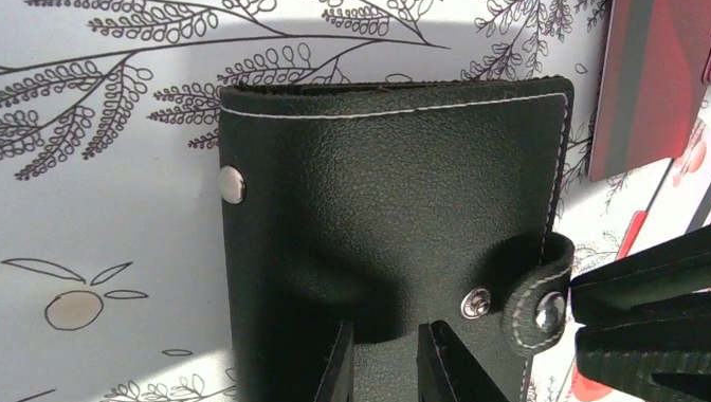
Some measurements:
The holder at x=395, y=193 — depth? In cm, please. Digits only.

8

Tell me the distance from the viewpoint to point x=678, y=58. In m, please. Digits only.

0.14

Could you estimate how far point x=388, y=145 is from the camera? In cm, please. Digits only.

8

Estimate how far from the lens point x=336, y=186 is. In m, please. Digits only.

0.08

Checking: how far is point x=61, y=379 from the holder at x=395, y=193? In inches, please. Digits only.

3

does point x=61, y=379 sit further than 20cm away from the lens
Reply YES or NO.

NO

